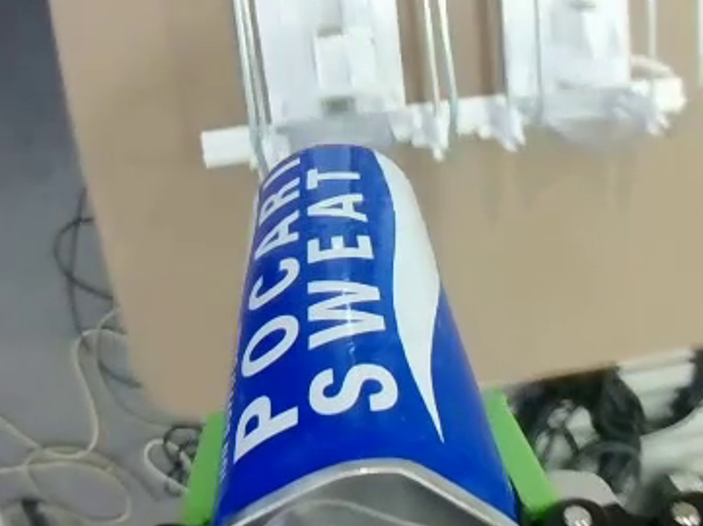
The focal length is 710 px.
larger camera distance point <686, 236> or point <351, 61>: point <686, 236>
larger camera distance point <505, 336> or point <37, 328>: point <37, 328>
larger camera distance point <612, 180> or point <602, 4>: point <612, 180>
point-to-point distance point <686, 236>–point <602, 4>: 149 mm
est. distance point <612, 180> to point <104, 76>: 272 mm
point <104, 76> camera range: 328 mm
